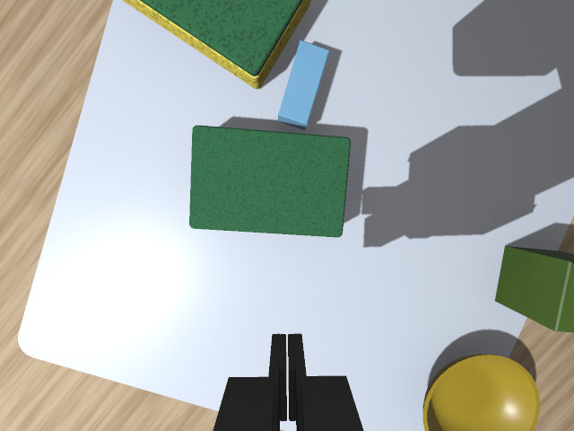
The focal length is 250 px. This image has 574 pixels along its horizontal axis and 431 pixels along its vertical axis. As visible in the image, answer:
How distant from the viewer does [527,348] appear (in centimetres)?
20.5

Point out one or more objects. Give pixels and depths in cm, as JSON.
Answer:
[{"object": "cube", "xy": [538, 285], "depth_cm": 16.7}, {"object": "block", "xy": [303, 84], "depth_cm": 16.1}, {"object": "sponge", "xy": [268, 181], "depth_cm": 15.5}, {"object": "bowl", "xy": [482, 396], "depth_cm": 20.2}]

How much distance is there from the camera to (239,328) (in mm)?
193

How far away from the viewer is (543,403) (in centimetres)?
21.0

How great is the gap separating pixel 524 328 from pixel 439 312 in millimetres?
73

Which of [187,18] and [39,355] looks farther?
[39,355]

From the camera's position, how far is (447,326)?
20.0 centimetres

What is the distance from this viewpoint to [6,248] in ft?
0.59

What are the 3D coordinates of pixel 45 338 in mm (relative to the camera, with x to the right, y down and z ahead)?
(-180, 91, 187)

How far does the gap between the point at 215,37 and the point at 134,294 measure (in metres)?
0.18

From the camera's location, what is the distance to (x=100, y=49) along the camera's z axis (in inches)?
6.67

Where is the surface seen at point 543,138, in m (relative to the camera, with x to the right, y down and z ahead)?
(0.193, -0.057, 0.188)

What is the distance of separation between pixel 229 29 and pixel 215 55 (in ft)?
0.06

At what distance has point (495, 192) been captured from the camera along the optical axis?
0.19 meters

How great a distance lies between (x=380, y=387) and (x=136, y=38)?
0.32 m

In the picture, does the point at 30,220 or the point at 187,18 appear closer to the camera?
the point at 187,18

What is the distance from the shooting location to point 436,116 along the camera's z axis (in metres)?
0.18

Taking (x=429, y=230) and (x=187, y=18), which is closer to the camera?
(x=187, y=18)
